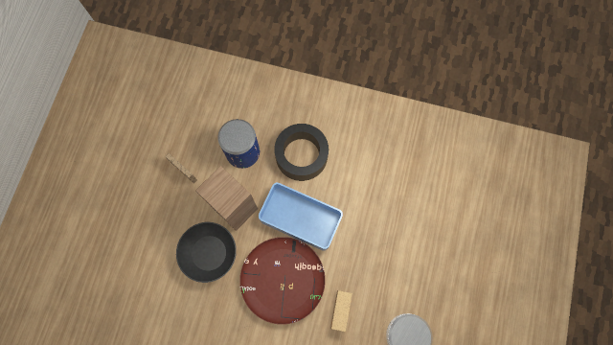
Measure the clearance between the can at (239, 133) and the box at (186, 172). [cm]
7.7

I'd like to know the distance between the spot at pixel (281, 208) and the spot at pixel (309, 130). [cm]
17.4

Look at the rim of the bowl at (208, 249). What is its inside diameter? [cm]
11.5

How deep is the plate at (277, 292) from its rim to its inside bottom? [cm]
1.6

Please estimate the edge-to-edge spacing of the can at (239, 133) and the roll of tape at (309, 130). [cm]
3.4

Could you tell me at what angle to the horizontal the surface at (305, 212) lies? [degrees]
0

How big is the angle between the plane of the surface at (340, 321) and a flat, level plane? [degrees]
0

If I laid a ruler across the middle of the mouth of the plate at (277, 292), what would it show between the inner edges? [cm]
16.9

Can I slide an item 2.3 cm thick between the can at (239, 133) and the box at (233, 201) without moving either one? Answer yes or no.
yes

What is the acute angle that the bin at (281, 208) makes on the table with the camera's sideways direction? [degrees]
24

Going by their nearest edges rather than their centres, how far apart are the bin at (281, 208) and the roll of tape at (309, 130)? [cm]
2.6

